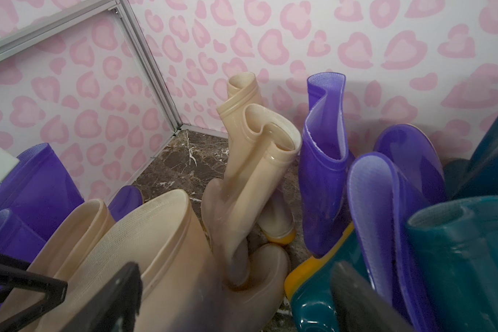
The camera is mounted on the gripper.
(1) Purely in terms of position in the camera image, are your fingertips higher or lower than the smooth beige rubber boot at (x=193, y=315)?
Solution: higher
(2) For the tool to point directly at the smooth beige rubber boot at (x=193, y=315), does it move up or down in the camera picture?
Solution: down
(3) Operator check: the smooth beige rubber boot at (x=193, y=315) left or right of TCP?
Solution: left
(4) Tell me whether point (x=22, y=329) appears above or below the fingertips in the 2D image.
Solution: below
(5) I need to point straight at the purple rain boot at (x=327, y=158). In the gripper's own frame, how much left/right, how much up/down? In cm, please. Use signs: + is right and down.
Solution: [8.8, 3.5]
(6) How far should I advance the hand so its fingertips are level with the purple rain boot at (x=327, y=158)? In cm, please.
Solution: 13.9
